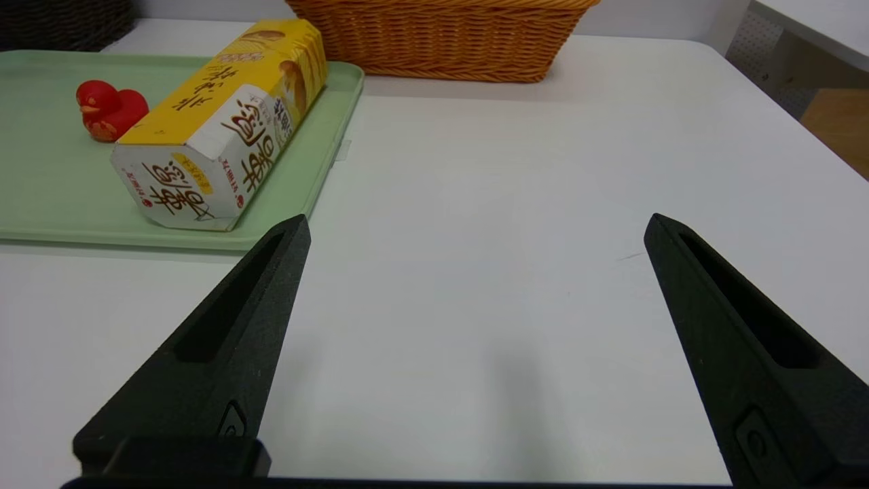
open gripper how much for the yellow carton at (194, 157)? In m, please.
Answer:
approximately 0.074 m
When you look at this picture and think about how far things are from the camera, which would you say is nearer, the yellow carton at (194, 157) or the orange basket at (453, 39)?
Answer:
the yellow carton
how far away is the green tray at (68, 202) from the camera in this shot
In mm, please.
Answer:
approximately 287 mm
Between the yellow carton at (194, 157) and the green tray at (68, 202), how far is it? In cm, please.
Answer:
approximately 13.0 cm
